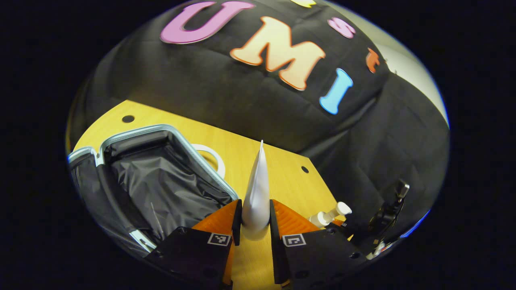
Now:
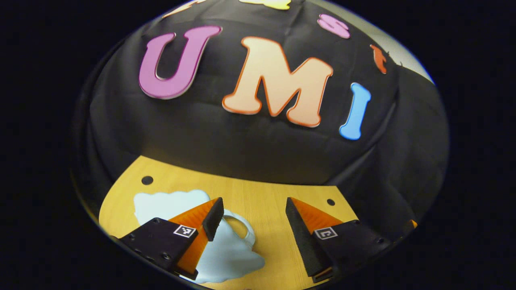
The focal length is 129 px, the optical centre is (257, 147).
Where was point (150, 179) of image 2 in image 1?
[132, 118]
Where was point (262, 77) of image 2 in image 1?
[268, 43]
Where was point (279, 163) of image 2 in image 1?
[262, 118]
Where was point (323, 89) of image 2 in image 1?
[313, 65]
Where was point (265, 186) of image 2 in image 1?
[244, 140]
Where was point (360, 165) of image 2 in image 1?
[333, 142]
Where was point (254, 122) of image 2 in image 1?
[252, 73]
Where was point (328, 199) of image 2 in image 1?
[302, 166]
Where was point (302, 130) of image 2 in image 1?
[289, 90]
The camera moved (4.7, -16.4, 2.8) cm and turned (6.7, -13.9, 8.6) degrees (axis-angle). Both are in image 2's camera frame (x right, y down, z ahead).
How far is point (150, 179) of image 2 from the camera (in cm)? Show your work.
Match in image 1: (132, 118)
Lens distortion: too large to triangulate
Estimated depth ≈ 37.7 cm
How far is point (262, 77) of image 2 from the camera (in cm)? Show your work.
Match in image 1: (268, 43)
Lens distortion: too large to triangulate
Estimated depth ≈ 32.5 cm
